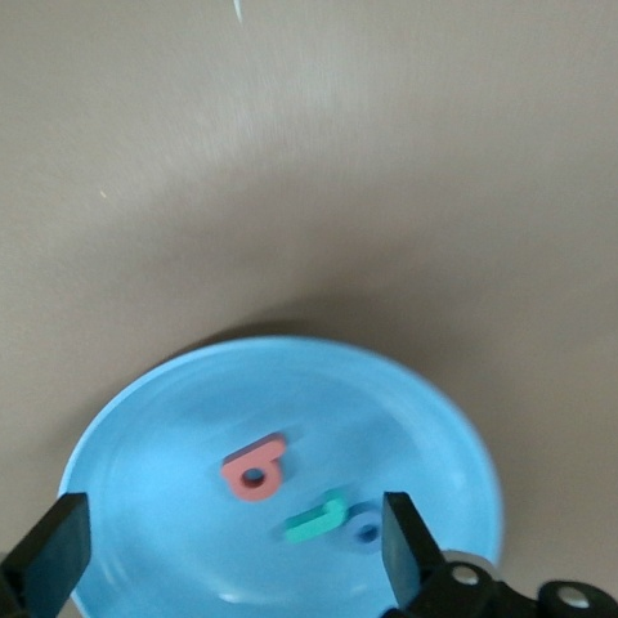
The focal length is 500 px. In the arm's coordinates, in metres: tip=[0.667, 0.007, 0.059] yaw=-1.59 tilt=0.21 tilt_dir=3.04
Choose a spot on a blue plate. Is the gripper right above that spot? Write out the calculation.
Blue plate: at (183, 547)
Where the gripper would land: (248, 414)
Offset right in the picture ≈ -0.033 m
Offset up in the picture ≈ -0.071 m
Picture right, in the arm's axes = (cos(yaw), sin(yaw)) = (cos(-1.59), sin(-1.59)) = (-0.019, -1.000)
Picture up, in the arm's axes = (-sin(yaw), cos(yaw)) = (1.000, -0.019)
Move = offset right × picture right + offset up × picture up = -0.033 × (-0.019, -1.000) + (-0.071) × (1.000, -0.019) = (-0.070, 0.034) m
Goal = tip + move = (0.667, 0.007) + (-0.070, 0.034) = (0.597, 0.041) m
Length of the move = √((-0.070)² + 0.034²) = 0.078 m
Lined up (within 0.02 m)? 0.078 ≥ 0.02, so no
